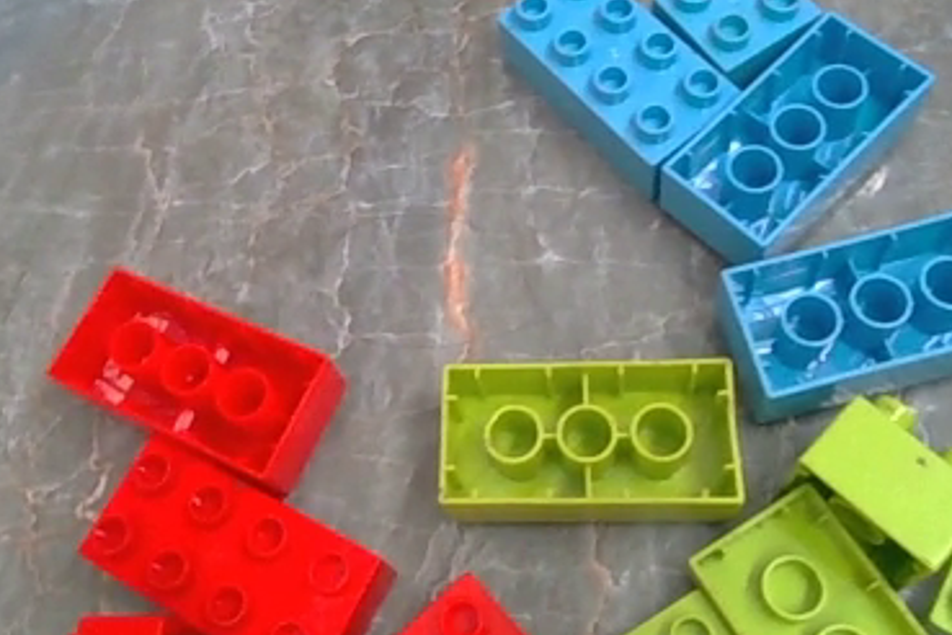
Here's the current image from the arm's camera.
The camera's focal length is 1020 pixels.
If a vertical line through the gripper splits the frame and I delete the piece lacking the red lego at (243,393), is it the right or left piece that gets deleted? right
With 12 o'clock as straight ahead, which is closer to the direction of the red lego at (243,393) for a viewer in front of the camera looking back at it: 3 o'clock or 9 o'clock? 3 o'clock
